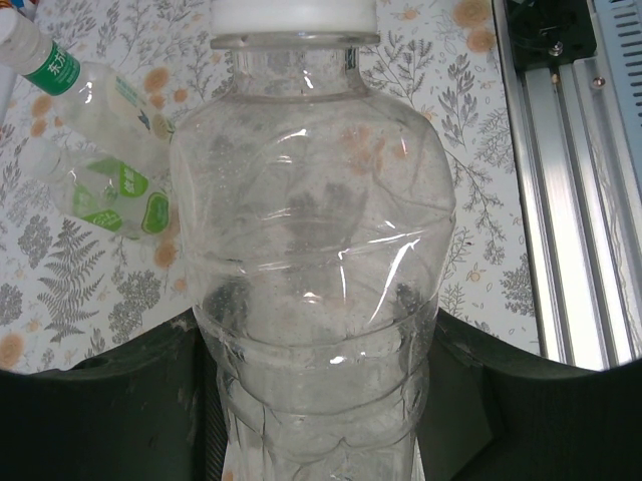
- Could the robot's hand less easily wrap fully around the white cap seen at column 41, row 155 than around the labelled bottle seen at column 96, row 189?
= no
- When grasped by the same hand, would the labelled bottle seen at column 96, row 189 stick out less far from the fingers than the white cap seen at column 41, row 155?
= no
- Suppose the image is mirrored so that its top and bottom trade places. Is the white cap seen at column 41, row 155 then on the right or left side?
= left
